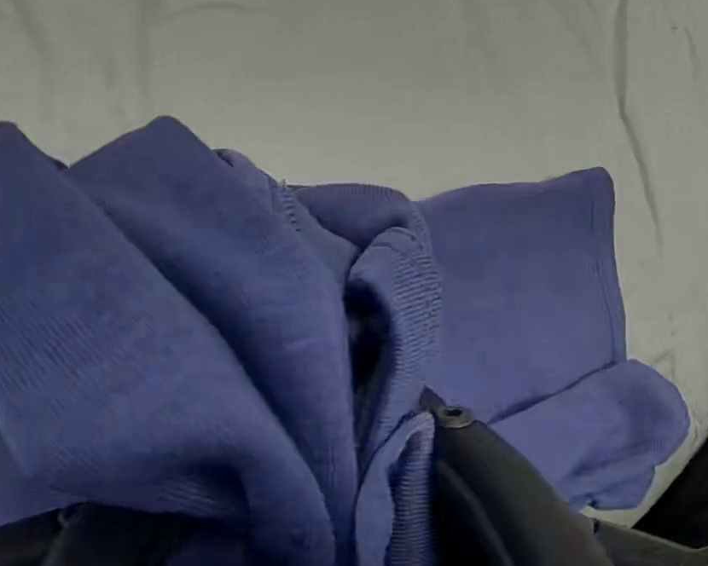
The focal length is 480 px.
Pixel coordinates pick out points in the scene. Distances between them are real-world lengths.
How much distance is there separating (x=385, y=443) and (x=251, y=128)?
113mm

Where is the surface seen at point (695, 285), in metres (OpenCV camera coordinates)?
(0.212, 0.012, 0.258)

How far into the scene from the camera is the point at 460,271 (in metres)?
0.158

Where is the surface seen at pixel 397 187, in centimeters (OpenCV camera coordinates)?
(1.6, -3.4, 17.4)

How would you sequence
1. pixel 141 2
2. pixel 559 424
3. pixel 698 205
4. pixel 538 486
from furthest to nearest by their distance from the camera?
pixel 698 205 → pixel 559 424 → pixel 141 2 → pixel 538 486

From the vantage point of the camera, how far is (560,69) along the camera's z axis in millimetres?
215

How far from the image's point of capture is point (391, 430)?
89 mm

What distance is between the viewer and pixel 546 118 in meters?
0.208

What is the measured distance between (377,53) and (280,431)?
15.1cm

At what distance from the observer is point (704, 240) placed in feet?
0.871

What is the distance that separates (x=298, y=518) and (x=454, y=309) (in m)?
0.097

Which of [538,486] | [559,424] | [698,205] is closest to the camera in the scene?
[538,486]

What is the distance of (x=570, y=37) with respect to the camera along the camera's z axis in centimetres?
22.0

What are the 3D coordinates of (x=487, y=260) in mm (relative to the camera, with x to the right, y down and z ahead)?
(46, -7, 164)

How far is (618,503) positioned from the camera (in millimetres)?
185

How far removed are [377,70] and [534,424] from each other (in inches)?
5.61

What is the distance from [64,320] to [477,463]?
0.068m

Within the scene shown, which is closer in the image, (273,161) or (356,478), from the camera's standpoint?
(356,478)

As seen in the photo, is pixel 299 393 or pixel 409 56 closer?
pixel 299 393

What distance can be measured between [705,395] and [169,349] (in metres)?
0.332

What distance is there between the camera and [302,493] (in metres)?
0.074

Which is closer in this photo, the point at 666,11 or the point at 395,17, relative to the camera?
the point at 395,17

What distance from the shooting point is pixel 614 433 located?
178 millimetres
